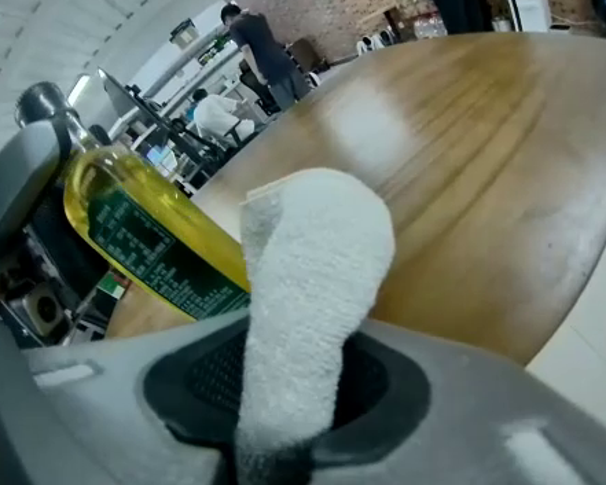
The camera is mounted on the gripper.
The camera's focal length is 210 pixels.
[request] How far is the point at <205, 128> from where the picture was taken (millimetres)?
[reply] approx. 1926 mm
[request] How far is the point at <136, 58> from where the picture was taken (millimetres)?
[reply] approx. 1951 mm
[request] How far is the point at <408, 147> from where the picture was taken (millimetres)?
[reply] approx. 164 mm
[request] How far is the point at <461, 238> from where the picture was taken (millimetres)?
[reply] approx. 107 mm
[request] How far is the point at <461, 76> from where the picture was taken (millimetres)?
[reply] approx. 160 mm
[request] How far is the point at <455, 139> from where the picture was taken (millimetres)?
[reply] approx. 136 mm
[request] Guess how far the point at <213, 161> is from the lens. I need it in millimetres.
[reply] approx. 2264 mm
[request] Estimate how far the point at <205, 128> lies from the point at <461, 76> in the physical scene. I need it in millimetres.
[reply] approx. 2419 mm
